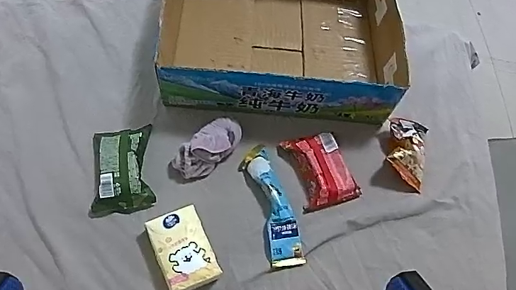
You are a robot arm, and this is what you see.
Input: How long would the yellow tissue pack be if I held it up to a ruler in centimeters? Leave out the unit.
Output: 9.2
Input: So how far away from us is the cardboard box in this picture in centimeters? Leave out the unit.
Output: 64.0
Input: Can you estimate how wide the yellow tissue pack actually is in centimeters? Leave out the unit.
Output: 6.1
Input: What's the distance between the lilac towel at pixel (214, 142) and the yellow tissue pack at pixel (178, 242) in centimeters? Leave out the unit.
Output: 13.5
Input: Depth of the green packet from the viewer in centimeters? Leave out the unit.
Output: 54.7
